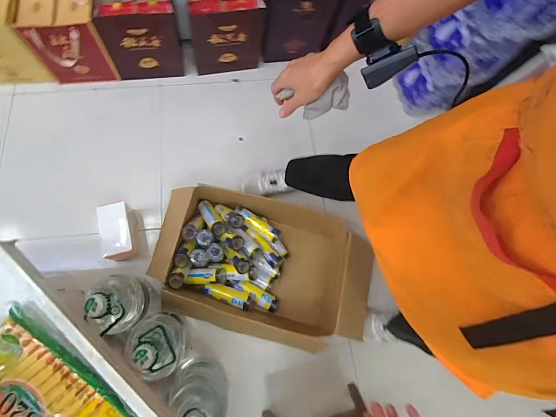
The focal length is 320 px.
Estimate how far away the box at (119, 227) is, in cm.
107.2
